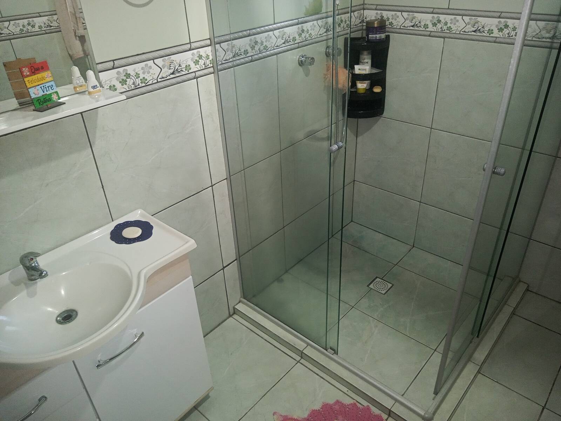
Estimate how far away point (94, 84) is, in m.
1.31
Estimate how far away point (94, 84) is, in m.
1.31
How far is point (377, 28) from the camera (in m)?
2.23
